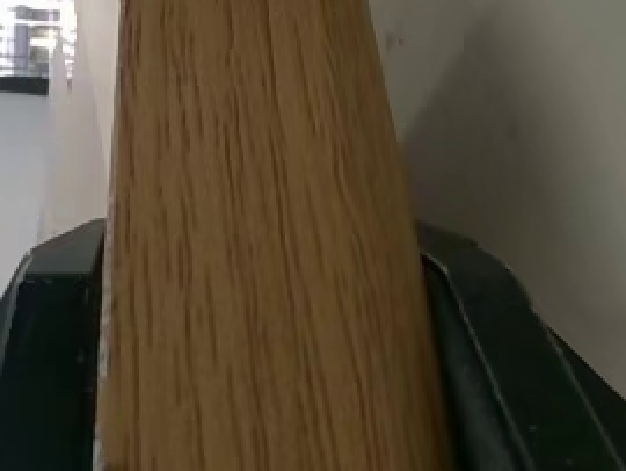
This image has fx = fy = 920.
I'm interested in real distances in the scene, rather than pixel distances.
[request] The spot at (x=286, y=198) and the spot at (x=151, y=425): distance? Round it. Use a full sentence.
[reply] The spot at (x=151, y=425) lies at a distance from the spot at (x=286, y=198) of about 1 in.
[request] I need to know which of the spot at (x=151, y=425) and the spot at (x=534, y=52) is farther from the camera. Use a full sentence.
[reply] Measured from the camera, the farther of the spot at (x=151, y=425) and the spot at (x=534, y=52) is the spot at (x=534, y=52).
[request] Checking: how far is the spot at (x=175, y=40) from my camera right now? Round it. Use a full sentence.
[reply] From the viewpoint of this photo, the spot at (x=175, y=40) is 3 in away.
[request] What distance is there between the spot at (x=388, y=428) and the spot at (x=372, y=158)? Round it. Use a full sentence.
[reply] Going straight from the spot at (x=388, y=428) to the spot at (x=372, y=158) covers 1 in.
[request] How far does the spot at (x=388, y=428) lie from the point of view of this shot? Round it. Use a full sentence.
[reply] From the viewpoint of this photo, the spot at (x=388, y=428) is 3 in away.
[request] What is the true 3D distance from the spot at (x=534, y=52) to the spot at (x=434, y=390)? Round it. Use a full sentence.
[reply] The straight-line distance between the spot at (x=534, y=52) and the spot at (x=434, y=390) is 2 in.
